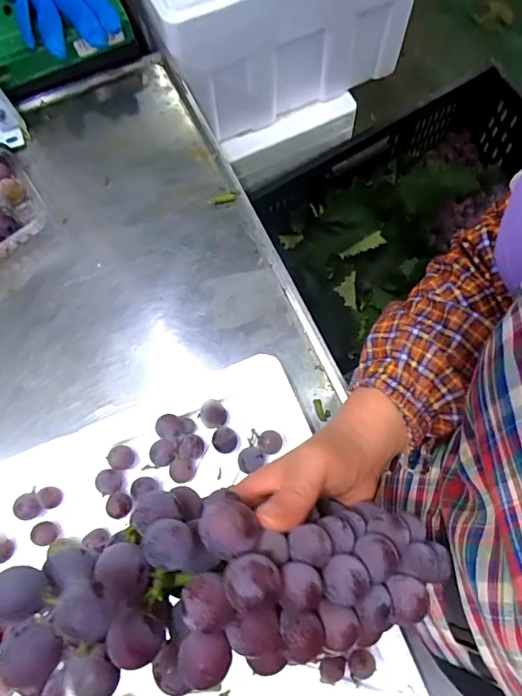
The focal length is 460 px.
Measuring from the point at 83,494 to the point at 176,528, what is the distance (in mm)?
280

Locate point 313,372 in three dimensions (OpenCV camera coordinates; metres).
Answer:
(0.056, 0.029, 0.485)

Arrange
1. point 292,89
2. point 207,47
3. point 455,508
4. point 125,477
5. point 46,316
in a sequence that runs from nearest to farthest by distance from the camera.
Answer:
1. point 455,508
2. point 125,477
3. point 46,316
4. point 207,47
5. point 292,89

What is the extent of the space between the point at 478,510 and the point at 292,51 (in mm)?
663

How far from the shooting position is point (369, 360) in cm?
34.2

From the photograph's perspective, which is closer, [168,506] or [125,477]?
[168,506]

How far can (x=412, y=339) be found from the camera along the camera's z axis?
12.68 inches

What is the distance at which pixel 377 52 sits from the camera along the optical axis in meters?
0.742

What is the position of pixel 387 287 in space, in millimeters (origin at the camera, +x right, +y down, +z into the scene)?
(256, -114, 931)

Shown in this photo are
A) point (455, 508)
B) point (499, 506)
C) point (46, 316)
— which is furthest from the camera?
point (46, 316)

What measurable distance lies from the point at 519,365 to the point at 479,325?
10.3cm

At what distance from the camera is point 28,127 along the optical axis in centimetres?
59.7

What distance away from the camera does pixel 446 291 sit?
0.342 meters

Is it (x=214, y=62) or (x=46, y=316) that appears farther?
(x=214, y=62)

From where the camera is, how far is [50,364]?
51.0 centimetres

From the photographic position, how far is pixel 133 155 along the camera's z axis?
581mm

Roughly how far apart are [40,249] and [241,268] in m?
0.228

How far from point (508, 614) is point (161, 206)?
509mm

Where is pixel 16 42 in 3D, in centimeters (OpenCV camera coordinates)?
(-27.0, -33.5, 57.6)

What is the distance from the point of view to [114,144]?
0.593m

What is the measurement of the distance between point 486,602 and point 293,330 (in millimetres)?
329

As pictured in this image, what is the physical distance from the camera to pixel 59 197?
56.7cm
